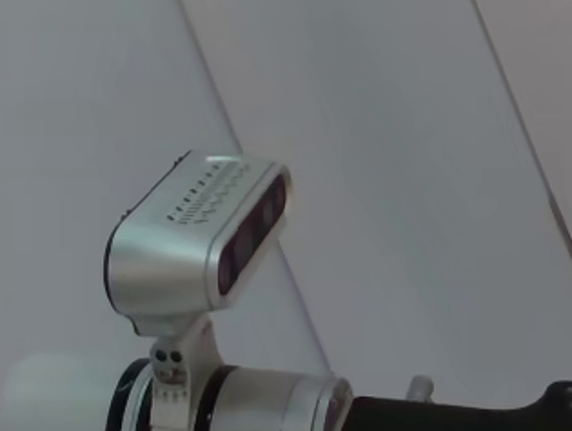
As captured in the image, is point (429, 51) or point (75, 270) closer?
point (429, 51)

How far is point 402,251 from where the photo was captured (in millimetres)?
850

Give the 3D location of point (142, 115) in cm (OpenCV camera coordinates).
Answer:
(-13.0, -9.1, 98.9)

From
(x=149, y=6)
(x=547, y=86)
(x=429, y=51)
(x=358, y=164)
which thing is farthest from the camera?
(x=149, y=6)

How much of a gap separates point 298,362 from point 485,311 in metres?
0.292

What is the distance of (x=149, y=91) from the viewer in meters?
0.995

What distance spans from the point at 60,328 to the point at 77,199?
11.2cm

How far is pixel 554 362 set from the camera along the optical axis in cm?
74.0

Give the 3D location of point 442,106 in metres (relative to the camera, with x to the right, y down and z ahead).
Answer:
(0.104, -0.073, 0.734)

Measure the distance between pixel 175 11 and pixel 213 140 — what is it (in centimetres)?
12.5

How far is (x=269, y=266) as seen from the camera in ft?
3.384

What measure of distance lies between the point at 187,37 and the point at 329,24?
0.238m

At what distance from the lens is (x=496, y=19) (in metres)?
0.656

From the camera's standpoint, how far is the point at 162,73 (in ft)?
3.287

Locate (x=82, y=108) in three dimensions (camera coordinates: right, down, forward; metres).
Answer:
(-0.180, -0.095, 0.963)

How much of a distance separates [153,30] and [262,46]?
0.451 feet

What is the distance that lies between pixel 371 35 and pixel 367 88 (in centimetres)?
4.6

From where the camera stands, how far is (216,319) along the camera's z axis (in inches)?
39.57

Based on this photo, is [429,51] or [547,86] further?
[429,51]

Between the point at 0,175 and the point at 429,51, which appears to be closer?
the point at 429,51

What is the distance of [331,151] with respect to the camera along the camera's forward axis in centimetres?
88.4

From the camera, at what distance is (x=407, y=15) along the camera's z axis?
73.0 cm

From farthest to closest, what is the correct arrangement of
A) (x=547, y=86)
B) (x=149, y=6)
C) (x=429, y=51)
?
(x=149, y=6), (x=429, y=51), (x=547, y=86)
